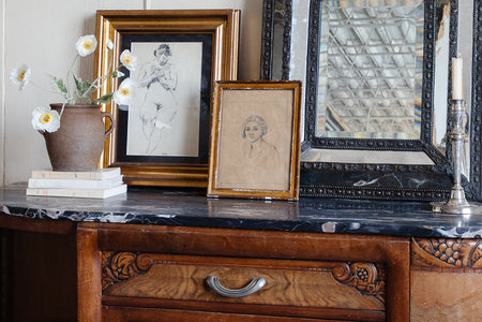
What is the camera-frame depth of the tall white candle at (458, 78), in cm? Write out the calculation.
Opposite edges: (457, 57), (457, 100)
True size across the line of sight ≈ 11.7 cm
Apparent size = 100 - 57 = 43 px
Focal length ≈ 670 px
Depth = focal length · true size / apparent size = 670 · 11.7 / 43 = 182.3 cm
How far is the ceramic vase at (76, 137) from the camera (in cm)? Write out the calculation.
Opposite edges: (41, 134), (108, 134)
True size across the line of sight ≈ 20.8 cm
Apparent size = 108 - 41 = 67 px
Depth = focal length · true size / apparent size = 670 · 20.8 / 67 = 208.0 cm
